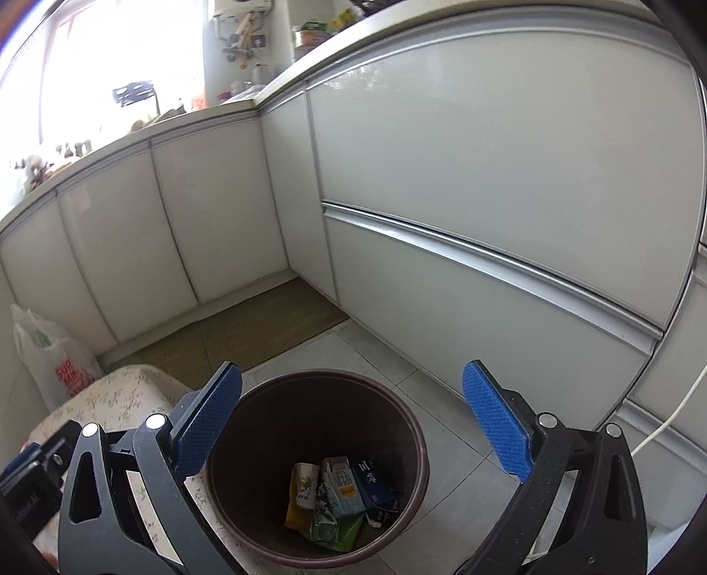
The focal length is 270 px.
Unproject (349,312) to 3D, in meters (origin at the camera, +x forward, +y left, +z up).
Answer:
(0.785, 0.013, -0.068)

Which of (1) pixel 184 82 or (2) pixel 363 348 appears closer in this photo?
(2) pixel 363 348

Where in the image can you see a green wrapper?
[336,530]

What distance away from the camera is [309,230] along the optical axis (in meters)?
0.789

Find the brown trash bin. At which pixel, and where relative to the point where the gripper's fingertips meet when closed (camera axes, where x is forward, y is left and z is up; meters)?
(317, 469), offset (0.254, 0.062, -0.265)

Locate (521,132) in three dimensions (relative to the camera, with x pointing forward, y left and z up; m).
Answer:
(0.223, -0.186, 0.173)

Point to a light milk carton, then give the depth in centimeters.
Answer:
[342,484], 38.4 centimeters

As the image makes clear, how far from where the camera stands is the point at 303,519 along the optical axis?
0.335m

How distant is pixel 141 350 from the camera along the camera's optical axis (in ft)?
2.719

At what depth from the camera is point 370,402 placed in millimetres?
336

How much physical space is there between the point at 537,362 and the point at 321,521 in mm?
433

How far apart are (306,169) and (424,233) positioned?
404mm

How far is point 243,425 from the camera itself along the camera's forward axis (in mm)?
309

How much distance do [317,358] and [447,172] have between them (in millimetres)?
608

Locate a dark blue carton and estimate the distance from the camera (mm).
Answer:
(371, 482), 381 mm

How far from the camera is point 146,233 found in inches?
28.13

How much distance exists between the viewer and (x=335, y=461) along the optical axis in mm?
418

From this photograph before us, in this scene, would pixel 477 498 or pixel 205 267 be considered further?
pixel 205 267

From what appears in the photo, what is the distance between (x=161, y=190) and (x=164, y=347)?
0.577m

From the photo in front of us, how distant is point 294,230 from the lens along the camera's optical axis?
0.895 meters
